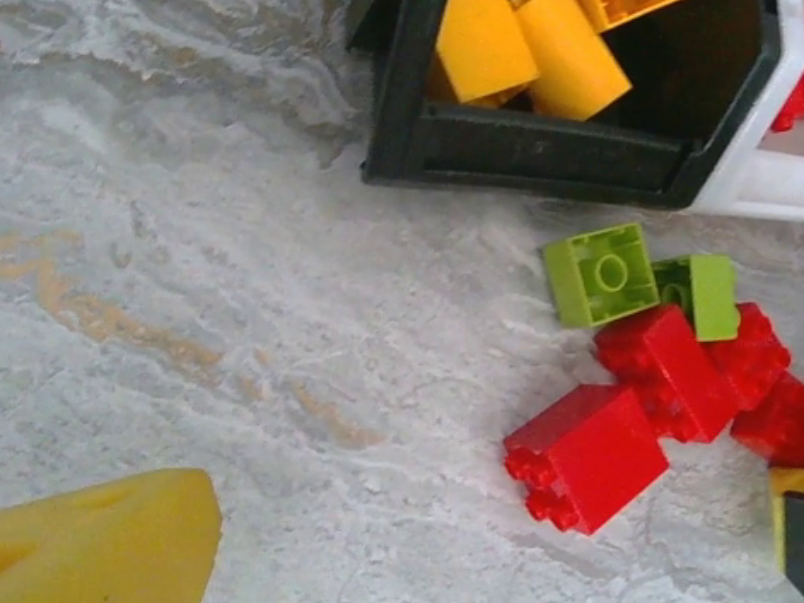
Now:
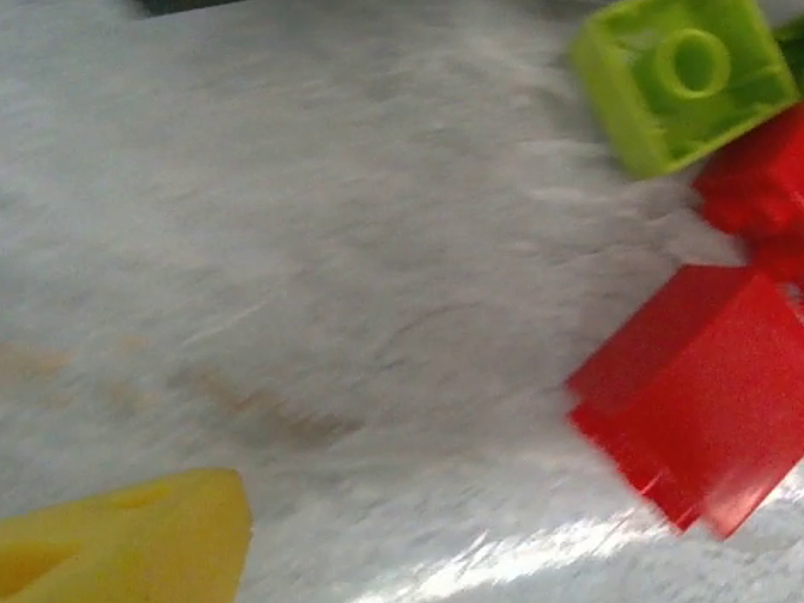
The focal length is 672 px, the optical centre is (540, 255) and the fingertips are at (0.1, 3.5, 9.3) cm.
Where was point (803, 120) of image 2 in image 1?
[660, 314]
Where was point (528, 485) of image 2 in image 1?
[469, 501]
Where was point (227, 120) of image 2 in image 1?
[354, 240]
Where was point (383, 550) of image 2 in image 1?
[374, 525]
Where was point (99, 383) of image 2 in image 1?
[238, 377]
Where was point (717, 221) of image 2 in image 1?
[604, 362]
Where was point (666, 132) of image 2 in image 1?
[592, 305]
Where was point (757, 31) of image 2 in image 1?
[645, 264]
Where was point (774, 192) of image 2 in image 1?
[640, 348]
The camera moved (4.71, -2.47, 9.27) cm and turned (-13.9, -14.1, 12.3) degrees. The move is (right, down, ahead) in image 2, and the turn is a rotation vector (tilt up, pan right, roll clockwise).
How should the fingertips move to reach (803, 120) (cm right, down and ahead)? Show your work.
Same point in image 1: (660, 314)
Lens distortion: small, but the parallax is too slight for a reliable depth
Depth by eye ≈ 12.2 cm
Right of the camera = (x - centre x) × depth / focal length = (803 - 540) × 12.2 / 672 = 4.8 cm
Down from the camera = (y - centre y) × depth / focal length = (120 - 255) × 12.2 / 672 = -2.5 cm
From the fingertips = (right, down, depth) - fingertips = (4.8, -2.5, 12.2) - (0.1, 3.5, 9.3) = (4.7, -6.0, 2.9) cm
Between the fingers? no
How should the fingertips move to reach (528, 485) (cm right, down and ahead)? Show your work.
Same point in image 1: (469, 501)
Lens distortion: small
With the camera's turn undone = (469, 501) rotated by (13.9, 14.1, -12.3) degrees = (669, 322)
Shift in y = 322 - 485 = -163 px
Pixels from centre = 322 - 255 = 67 px
Depth = (focal length × move down - pixels from centre × move ahead) / shift = (672 × (-2.47) - 67 × 9.27) / (-163) = (-1659.84 - 621.09) / (-163) = -2280.93 / (-163) = 14.0 cm
Right of the camera = (x - centre x) × depth / focal length = (528 - 540) × 14.0 / 672 = -0.2 cm
Down from the camera = (y - centre y) × depth / focal length = (485 - 255) × 14.0 / 672 = 4.8 cm
From the fingertips = (right, down, depth) - fingertips = (-0.2, 4.8, 14.0) - (0.1, 3.5, 9.3) = (-0.3, 1.3, 4.7) cm
Between the fingers? no
